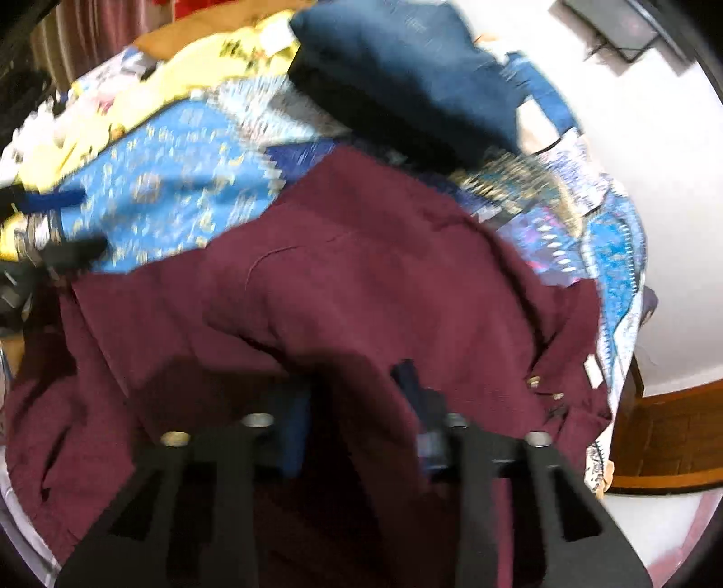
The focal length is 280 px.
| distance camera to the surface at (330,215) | 17.7 centimeters |
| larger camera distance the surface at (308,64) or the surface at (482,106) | the surface at (308,64) |
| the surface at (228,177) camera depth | 19.8 centimeters |
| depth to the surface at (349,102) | 24.7 centimeters |
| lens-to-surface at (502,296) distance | 17.5 centimeters |
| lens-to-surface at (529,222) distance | 22.9 centimeters |
